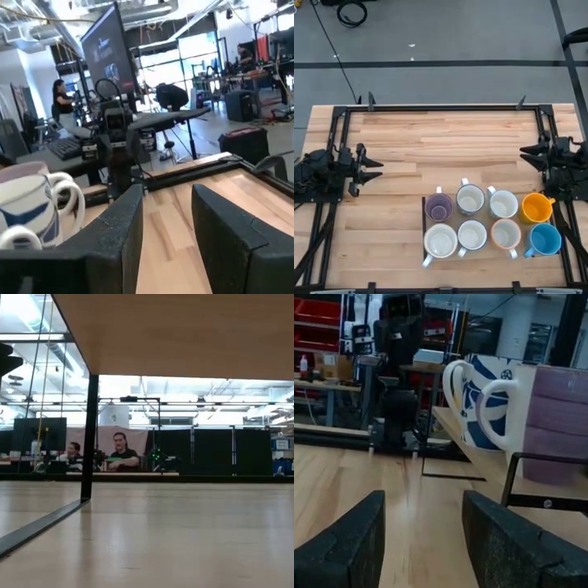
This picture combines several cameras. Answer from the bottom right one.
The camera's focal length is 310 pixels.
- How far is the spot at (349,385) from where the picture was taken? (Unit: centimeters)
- It's about 285.7 centimeters away.
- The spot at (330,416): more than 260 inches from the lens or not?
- No
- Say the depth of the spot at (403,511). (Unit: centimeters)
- Roughly 50.1 centimeters.
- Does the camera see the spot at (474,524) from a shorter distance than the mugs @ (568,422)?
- Yes
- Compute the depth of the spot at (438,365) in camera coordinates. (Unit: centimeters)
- 271.9 centimeters.
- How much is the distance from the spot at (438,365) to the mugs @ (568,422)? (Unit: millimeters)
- They're about 2537 millimeters apart.
